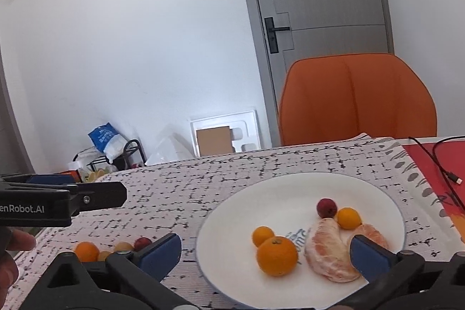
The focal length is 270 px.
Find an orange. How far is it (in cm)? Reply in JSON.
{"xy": [277, 256], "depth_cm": 22.8}
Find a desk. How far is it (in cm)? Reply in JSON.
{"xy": [172, 194], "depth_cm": 42.8}
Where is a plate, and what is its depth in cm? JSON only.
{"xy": [221, 268], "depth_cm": 23.6}
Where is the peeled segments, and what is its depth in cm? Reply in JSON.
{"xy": [331, 254], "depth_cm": 22.8}
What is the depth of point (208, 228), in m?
0.276
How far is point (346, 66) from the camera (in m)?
0.739
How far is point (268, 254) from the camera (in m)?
0.231
